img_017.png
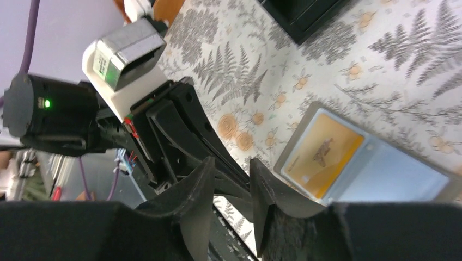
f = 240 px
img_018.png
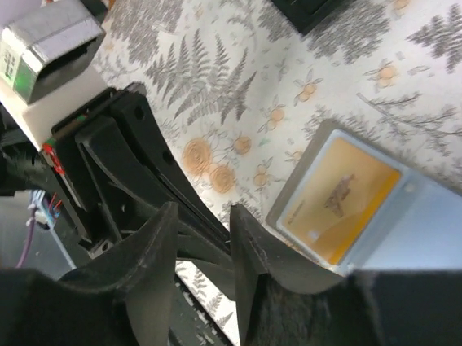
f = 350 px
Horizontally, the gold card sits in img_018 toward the right.
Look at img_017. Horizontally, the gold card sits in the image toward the right.
